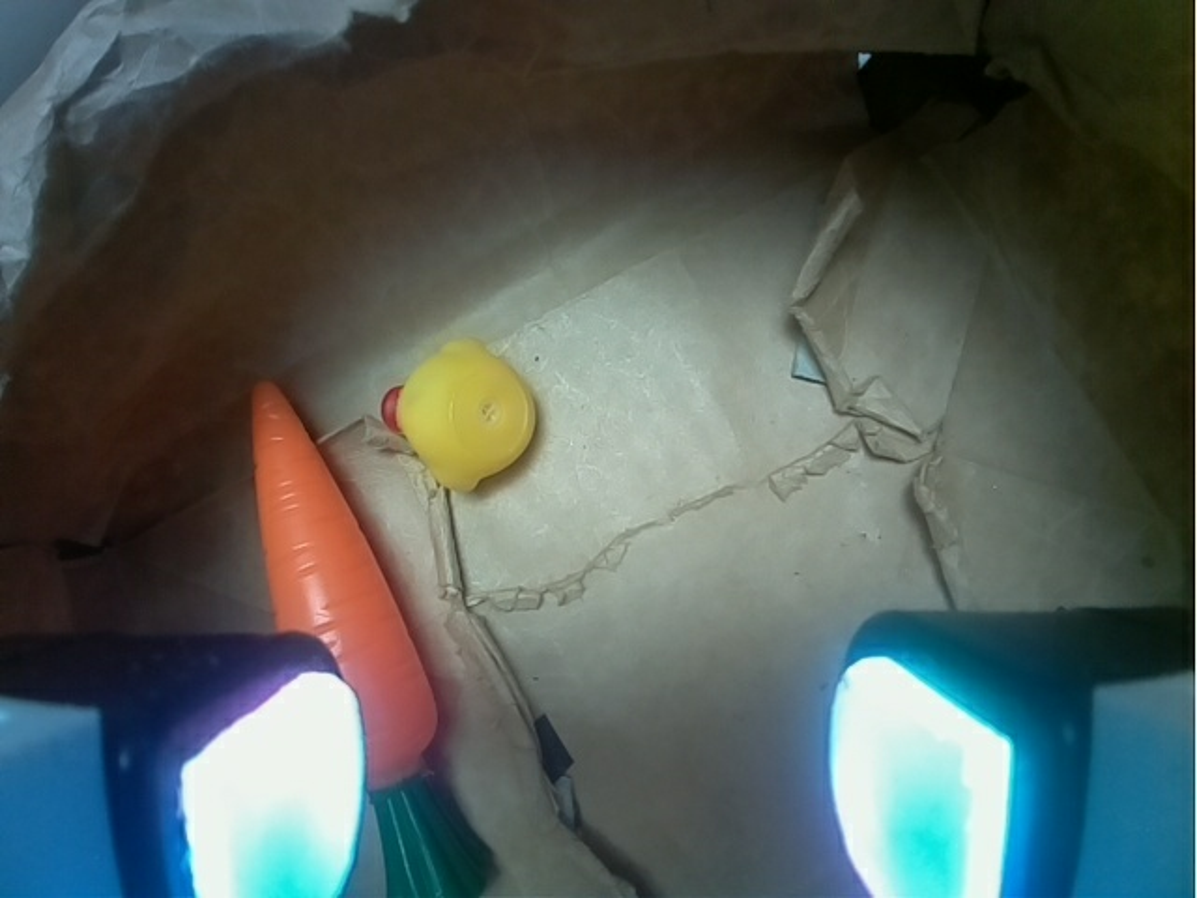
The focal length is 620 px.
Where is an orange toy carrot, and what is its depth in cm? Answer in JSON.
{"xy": [333, 560], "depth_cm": 13.8}
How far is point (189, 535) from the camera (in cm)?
16.3
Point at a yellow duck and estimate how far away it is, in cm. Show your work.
Location: (468, 412)
Endpoints: (425, 363), (510, 467)
Size in pixels = sqrt((510 - 425)**2 + (467 - 363)**2) = 134 px
True size ~ 3.1 cm
Distance = focal length * true size / size in pixels = 620 * 3.1 / 134 = 14.3 cm
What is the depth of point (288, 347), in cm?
15.4
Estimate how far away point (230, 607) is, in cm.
16.0
